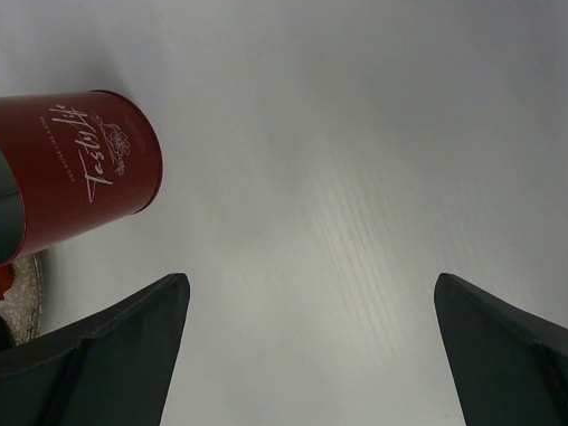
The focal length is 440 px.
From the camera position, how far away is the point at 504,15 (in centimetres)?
19.0

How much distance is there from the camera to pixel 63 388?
79 millimetres

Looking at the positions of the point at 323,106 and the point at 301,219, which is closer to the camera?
the point at 323,106

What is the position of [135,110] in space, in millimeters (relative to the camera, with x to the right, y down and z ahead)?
(-95, -66, 289)

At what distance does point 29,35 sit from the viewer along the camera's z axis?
30.9 cm

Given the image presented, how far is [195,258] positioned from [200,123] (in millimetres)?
93

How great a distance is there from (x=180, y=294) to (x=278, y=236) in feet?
0.431

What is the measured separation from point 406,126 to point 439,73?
0.030 metres

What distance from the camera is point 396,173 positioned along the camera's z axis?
23.1cm

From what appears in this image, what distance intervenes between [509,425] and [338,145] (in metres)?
0.173

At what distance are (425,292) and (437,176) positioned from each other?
0.067 m

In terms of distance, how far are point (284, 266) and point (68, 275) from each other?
0.198 m

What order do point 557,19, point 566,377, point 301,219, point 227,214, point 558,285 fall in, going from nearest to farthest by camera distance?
point 566,377 → point 557,19 → point 558,285 → point 301,219 → point 227,214

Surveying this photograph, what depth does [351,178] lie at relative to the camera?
242mm

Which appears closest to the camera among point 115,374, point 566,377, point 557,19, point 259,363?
point 566,377

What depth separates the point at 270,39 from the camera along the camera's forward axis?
239 mm

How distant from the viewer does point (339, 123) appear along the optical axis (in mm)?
237

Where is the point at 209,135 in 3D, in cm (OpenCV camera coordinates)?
(-4.5, -4.7, 27.3)

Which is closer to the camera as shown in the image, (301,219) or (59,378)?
(59,378)

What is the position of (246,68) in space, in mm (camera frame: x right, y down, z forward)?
(-21, -81, 250)

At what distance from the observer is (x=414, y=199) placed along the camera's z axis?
23.1 cm

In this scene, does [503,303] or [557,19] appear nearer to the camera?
[503,303]

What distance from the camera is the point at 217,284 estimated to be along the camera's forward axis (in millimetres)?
304
